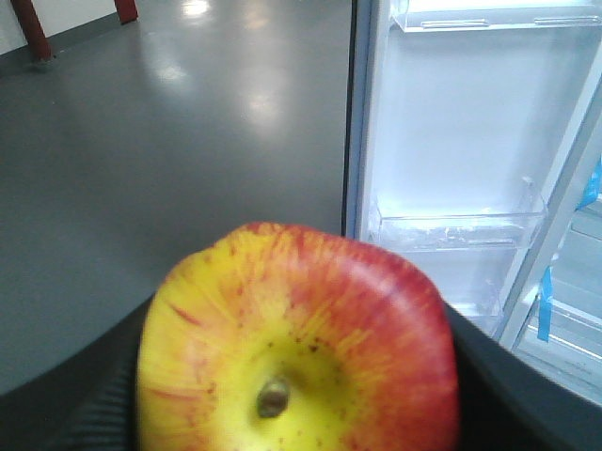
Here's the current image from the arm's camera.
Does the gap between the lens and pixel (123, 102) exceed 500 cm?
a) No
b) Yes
a
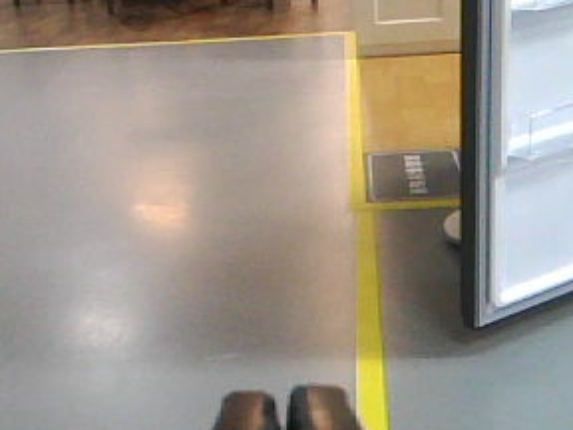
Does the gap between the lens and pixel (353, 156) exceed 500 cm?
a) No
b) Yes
a
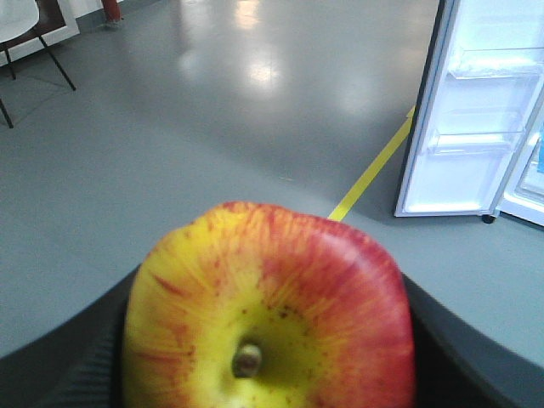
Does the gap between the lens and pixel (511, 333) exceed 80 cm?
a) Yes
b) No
a
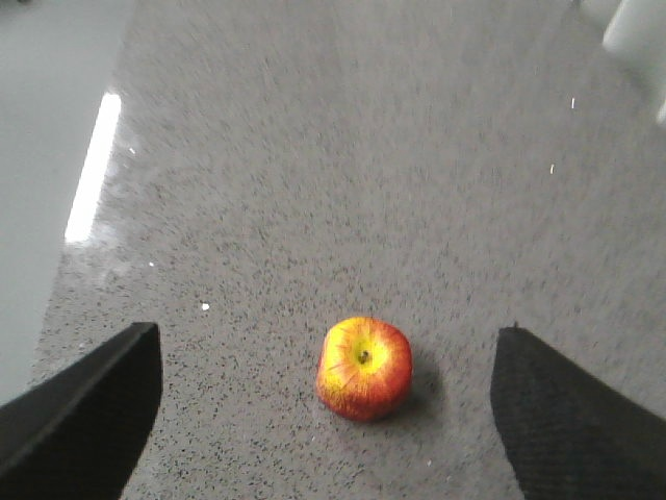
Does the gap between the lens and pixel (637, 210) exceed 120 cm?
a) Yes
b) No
b
